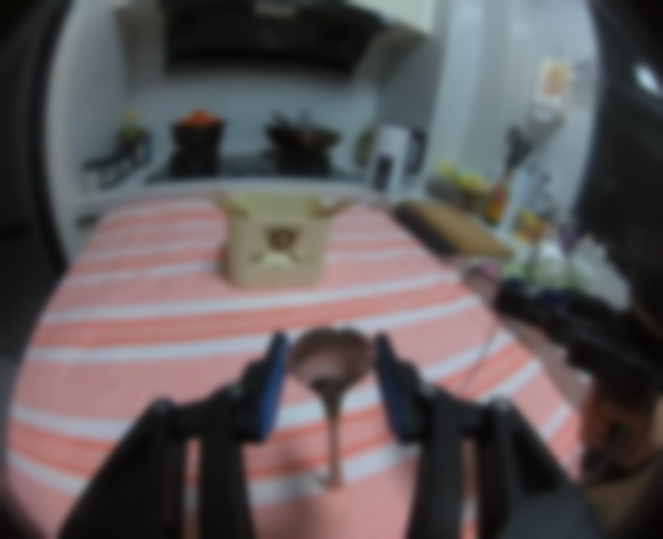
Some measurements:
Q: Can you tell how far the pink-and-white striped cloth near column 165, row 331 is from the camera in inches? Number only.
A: 11.6
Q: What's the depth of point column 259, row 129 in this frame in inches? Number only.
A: 41.9
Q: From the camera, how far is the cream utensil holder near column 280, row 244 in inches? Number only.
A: 14.4
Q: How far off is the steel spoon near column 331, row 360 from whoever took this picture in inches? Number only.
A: 4.1
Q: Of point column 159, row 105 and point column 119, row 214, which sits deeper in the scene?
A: point column 159, row 105
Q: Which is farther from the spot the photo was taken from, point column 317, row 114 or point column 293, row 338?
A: point column 317, row 114
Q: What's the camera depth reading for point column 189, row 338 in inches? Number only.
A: 11.7
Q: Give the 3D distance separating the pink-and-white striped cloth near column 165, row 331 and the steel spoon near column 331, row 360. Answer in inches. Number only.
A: 11.7
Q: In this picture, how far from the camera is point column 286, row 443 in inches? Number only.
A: 8.4
